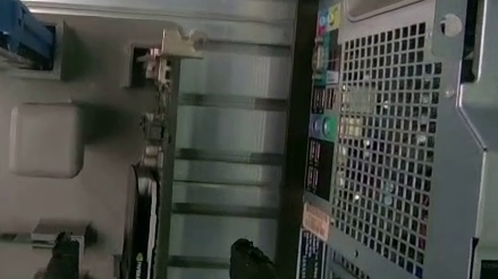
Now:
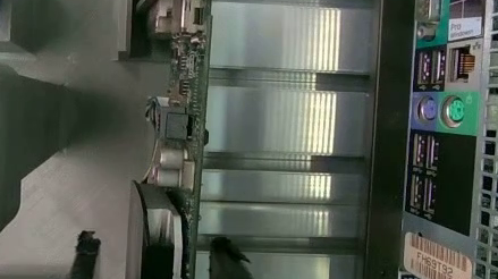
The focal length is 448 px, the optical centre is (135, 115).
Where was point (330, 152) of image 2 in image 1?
[261, 150]
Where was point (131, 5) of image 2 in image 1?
[132, 58]
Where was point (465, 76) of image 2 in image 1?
[331, 106]
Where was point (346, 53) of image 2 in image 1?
[273, 85]
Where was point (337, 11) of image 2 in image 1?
[268, 58]
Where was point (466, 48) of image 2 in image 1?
[333, 89]
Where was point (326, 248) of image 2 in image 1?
[257, 214]
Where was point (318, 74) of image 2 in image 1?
[254, 98]
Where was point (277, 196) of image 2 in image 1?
[225, 179]
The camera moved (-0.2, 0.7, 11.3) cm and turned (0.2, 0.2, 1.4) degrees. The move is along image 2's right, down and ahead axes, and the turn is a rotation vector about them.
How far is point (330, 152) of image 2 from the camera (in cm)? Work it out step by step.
In image 1: (261, 150)
Lens distortion: small
With the camera's turn undone = (261, 150) rotated by (-0.2, -0.2, -1.4) degrees = (260, 148)
Shift in x = 260 − 330 = -70 px
Pixels from centre = 260 − 135 = 125 px
Depth = (focal length × move right − pixels from centre × move ahead) / shift = (448 × (-0.2) − 125 × 11.3) / (-70) = (-89.6 − 1412.5) / (-70) = -1502.1 / (-70) = 21.5 cm
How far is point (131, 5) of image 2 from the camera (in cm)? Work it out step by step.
In image 1: (132, 58)
Lens distortion: small
With the camera's turn undone = (132, 58) rotated by (-0.2, -0.2, -1.4) degrees = (129, 60)
Shift in y = 60 − 5 = 55 px
Pixels from centre = 60 − 115 = -55 px
Depth = (focal length × move down − pixels from centre × move ahead) / shift = (448 × 0.7 − (-55) × 11.3) / 55 = (313.6 − (-621.5)) / 55 = 935.1 / 55 = 17.0 cm
